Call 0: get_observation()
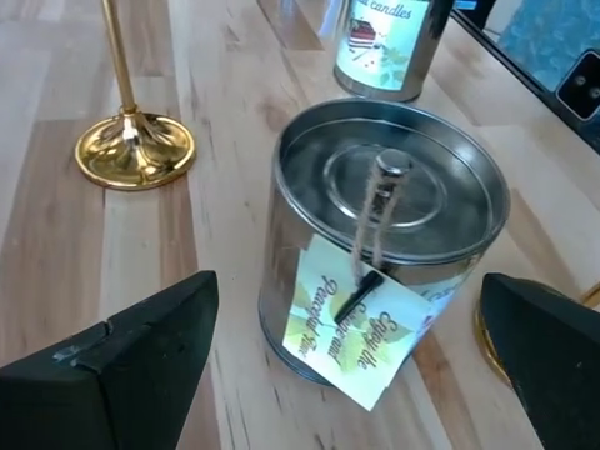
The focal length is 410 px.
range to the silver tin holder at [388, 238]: 10.8 centimetres
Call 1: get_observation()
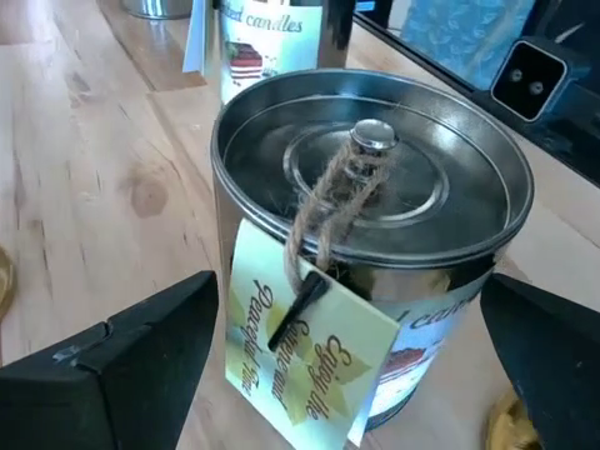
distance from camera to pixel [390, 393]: 11.3 centimetres
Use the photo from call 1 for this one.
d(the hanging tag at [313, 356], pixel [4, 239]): 16.4 centimetres
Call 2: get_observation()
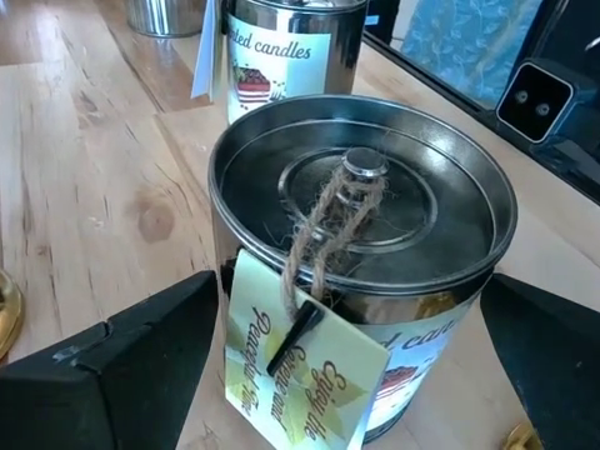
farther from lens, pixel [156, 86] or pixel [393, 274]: Pixel [156, 86]
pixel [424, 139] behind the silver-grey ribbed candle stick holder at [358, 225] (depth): 2.4 centimetres
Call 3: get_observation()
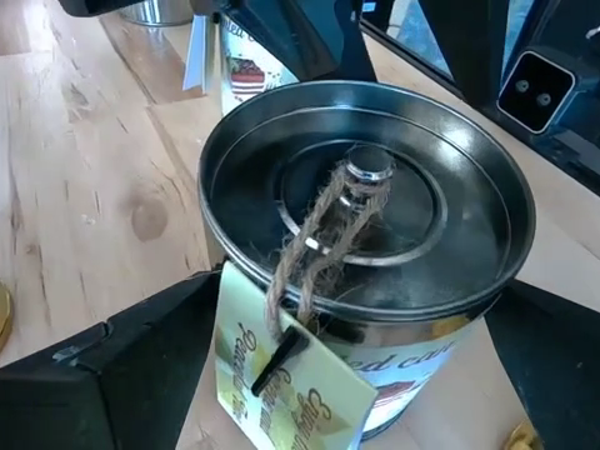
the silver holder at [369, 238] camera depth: 9.0 centimetres
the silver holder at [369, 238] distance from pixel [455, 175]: 3.5 centimetres
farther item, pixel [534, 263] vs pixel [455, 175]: Pixel [534, 263]
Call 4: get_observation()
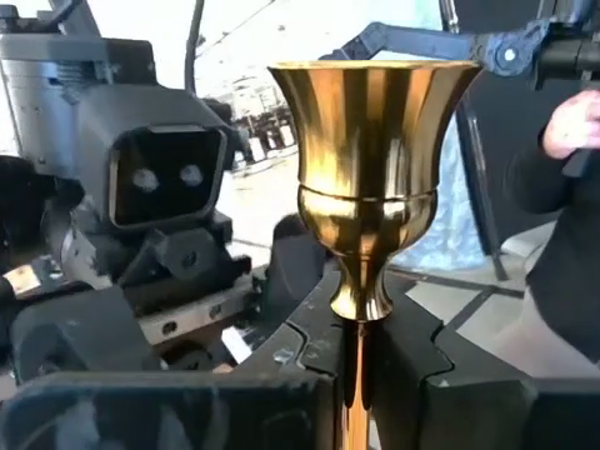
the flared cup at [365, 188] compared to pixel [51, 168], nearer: The flared cup at [365, 188]
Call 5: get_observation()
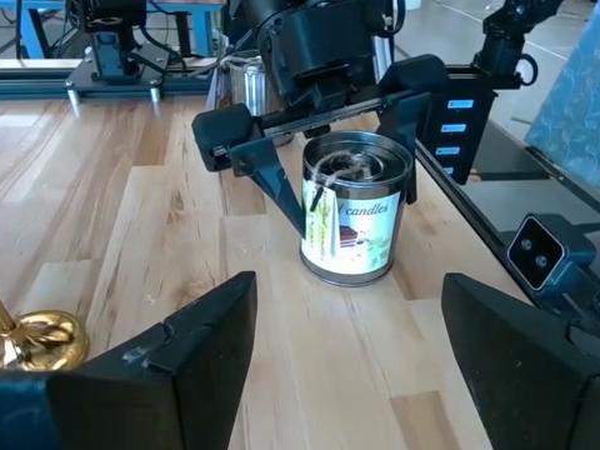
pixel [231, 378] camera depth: 8.5 centimetres
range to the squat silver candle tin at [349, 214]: 26.8 centimetres
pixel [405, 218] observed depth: 37.7 centimetres
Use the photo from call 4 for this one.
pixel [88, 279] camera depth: 16.3 centimetres
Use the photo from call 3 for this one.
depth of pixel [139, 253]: 18.7 centimetres
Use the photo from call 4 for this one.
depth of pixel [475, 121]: 210.4 centimetres
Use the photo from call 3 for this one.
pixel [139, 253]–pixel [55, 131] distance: 11.6 centimetres
